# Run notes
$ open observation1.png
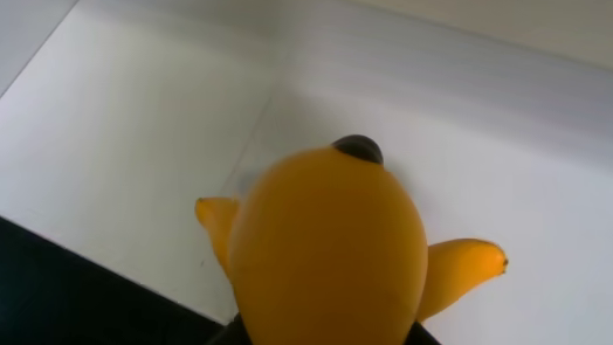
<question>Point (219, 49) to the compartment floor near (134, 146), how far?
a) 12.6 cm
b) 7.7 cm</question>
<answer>b)</answer>
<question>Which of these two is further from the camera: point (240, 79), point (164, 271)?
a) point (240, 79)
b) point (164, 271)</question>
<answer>a)</answer>
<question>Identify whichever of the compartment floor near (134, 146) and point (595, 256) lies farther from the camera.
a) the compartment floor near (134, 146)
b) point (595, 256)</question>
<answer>a)</answer>
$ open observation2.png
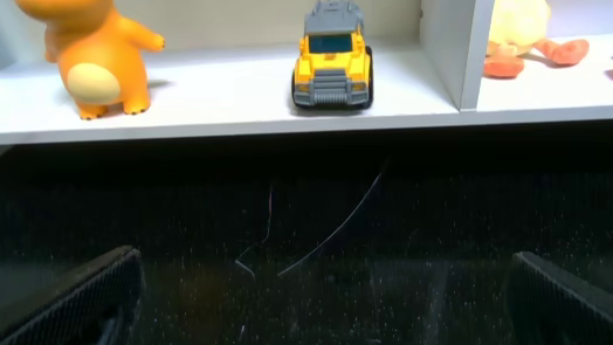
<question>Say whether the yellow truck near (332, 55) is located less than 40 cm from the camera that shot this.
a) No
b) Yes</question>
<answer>b)</answer>
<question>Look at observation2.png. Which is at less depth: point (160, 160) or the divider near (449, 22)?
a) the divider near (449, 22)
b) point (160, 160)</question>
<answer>a)</answer>
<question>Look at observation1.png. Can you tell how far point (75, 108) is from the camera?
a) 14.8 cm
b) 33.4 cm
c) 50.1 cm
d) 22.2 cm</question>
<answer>d)</answer>
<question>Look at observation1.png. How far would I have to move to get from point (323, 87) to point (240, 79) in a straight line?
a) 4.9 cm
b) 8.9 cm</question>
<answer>a)</answer>
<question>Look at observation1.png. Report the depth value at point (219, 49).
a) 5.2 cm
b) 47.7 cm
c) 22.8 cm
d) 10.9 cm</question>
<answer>c)</answer>
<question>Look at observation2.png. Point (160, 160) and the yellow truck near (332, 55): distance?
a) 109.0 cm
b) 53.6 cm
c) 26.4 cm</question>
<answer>c)</answer>
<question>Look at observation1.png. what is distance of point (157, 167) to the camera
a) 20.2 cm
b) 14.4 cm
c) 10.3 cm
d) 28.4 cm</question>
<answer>a)</answer>
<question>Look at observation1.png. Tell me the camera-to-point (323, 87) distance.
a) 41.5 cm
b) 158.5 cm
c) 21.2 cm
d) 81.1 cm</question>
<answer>c)</answer>
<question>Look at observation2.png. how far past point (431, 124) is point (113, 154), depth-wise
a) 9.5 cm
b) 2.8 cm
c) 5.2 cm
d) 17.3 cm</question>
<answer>d)</answer>
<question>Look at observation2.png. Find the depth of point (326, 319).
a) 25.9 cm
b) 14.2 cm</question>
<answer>a)</answer>
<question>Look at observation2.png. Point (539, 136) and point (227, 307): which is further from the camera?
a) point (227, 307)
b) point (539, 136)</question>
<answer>b)</answer>
